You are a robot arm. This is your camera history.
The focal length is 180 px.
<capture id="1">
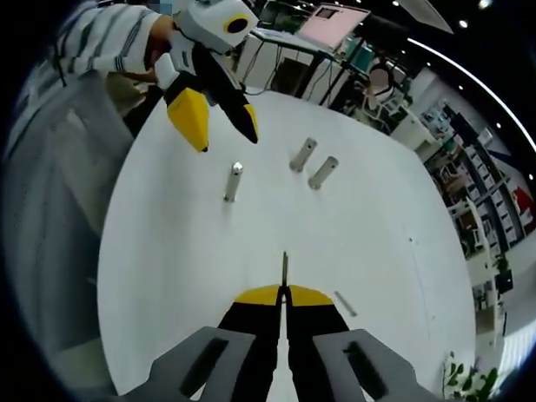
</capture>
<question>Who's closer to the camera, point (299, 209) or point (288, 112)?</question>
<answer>Should be point (299, 209).</answer>
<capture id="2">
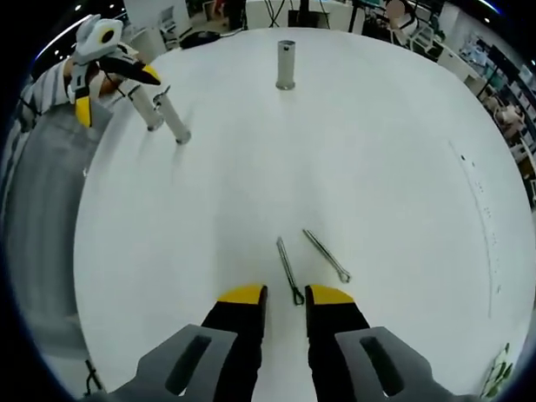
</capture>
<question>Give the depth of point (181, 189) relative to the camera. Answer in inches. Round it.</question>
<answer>Depth: 6 inches.</answer>
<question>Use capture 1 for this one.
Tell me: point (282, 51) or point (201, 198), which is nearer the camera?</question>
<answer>Point (201, 198) is closer to the camera.</answer>
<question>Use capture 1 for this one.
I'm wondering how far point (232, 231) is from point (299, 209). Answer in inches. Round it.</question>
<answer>~4 inches</answer>
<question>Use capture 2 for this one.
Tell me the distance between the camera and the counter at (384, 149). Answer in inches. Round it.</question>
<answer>Roughly 6 inches.</answer>
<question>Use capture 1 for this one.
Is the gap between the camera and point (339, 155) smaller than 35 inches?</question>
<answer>Yes</answer>
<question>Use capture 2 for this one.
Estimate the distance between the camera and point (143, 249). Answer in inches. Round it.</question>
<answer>I'd say 5 inches.</answer>
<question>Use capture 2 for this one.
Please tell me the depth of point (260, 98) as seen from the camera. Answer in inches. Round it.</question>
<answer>The camera is 8 inches from point (260, 98).</answer>
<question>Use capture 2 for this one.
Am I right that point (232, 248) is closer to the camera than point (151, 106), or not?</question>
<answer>Yes</answer>
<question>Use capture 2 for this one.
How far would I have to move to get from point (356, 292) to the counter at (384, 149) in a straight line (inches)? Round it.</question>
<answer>That's roughly 6 inches.</answer>
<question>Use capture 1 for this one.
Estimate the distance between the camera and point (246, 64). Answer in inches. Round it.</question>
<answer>About 64 inches from the camera.</answer>
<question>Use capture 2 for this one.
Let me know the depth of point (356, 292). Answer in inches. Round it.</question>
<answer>Maybe 4 inches.</answer>
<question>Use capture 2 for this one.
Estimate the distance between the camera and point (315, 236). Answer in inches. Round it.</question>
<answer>Estimated at 5 inches.</answer>
